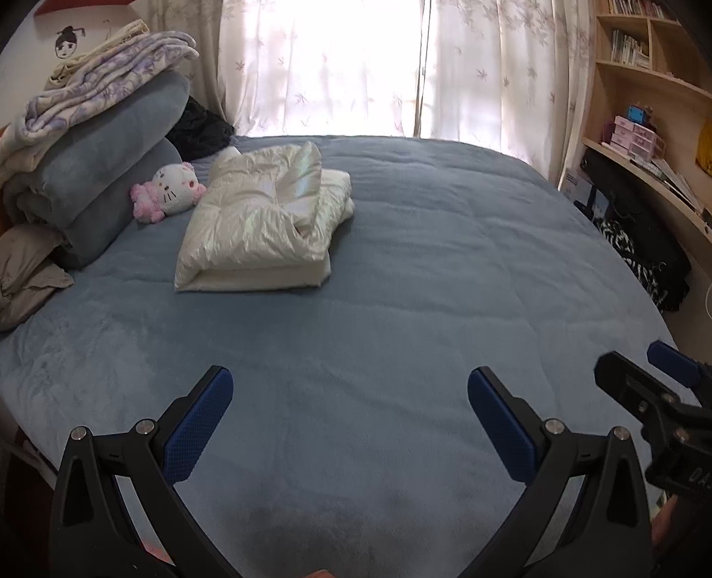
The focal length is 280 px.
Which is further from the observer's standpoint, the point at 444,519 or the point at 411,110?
the point at 411,110

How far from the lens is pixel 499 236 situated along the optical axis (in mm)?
563

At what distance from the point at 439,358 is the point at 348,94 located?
5.229 ft

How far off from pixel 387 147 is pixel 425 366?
0.976 meters

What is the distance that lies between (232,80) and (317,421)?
77.79 inches

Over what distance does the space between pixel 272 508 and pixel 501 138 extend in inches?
78.06

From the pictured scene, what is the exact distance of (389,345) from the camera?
35.6cm

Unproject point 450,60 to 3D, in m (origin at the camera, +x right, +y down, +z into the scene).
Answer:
(0.554, -1.341, 1.160)

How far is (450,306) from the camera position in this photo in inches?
16.04

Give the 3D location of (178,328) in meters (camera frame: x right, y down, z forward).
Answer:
(-0.268, 0.060, 0.360)

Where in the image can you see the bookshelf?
(630, 46)

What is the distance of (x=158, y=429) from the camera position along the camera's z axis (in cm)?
6.1

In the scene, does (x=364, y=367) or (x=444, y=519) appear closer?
(x=444, y=519)

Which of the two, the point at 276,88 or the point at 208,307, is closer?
the point at 208,307

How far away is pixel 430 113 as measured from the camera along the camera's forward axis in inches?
55.42

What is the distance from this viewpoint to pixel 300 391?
0.990ft

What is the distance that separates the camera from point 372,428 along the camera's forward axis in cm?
27.5

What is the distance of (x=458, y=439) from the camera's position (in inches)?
10.34
